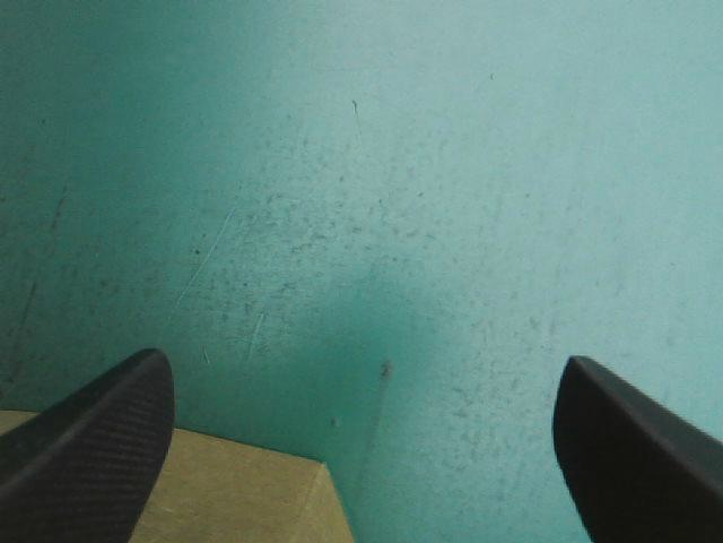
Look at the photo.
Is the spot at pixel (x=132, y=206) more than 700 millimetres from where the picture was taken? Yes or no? No
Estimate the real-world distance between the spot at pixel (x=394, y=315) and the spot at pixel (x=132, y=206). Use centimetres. 15.4 centimetres
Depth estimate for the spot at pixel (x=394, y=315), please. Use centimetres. 29.8 centimetres
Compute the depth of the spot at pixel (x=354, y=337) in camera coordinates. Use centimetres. 29.7 centimetres
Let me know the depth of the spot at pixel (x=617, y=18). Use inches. 12.2 inches
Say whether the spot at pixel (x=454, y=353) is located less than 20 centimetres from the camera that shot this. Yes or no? No
